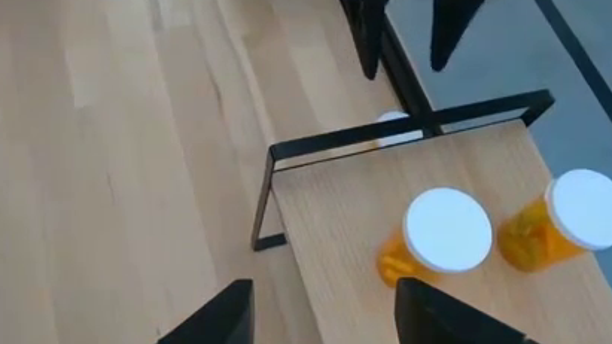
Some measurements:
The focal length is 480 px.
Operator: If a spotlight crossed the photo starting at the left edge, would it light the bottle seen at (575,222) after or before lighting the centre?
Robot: after
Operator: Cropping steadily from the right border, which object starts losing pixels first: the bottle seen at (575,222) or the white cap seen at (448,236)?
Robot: the bottle
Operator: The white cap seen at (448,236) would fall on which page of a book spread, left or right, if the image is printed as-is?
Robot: right
